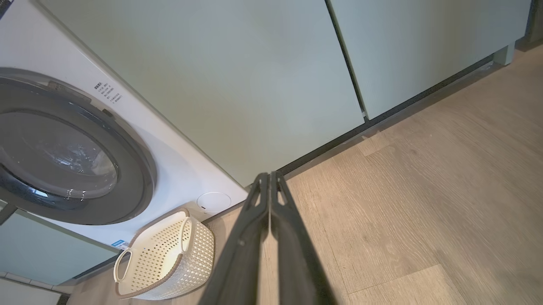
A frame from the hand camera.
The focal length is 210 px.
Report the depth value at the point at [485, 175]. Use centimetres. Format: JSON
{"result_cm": 40}
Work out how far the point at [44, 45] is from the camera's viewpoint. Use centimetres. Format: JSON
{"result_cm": 33}
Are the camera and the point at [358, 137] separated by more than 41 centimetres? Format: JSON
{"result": true}
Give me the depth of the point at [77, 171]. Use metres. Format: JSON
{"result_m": 0.55}
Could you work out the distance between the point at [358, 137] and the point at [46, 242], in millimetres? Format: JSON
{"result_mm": 1127}
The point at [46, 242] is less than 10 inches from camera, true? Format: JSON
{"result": false}
